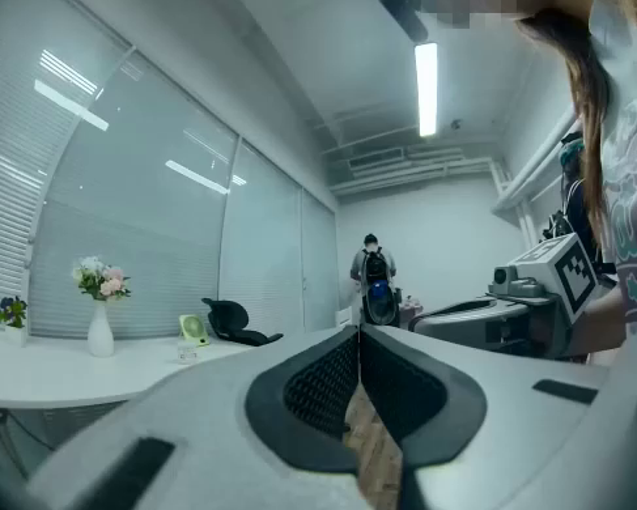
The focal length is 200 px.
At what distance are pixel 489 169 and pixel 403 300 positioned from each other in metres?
2.366

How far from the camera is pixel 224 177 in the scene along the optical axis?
55.71 inches

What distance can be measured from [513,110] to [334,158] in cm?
288.0

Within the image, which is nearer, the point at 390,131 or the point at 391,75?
the point at 391,75

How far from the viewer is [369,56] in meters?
1.449

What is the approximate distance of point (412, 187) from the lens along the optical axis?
2920 mm

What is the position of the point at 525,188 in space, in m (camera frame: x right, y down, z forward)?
(2.454, -0.729, 1.518)

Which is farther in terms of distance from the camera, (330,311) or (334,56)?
(330,311)

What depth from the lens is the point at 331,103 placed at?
7.077ft

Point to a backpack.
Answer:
[374,281]

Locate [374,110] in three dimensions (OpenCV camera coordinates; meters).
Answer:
(0.714, -1.953, 2.173)

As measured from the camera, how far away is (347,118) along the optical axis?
2.346 meters

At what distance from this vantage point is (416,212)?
9.310 feet

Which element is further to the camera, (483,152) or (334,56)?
(483,152)

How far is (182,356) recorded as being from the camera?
619 millimetres

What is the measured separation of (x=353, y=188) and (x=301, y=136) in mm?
1235

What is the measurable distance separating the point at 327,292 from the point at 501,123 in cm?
355.2

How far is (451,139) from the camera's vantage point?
7.353 ft
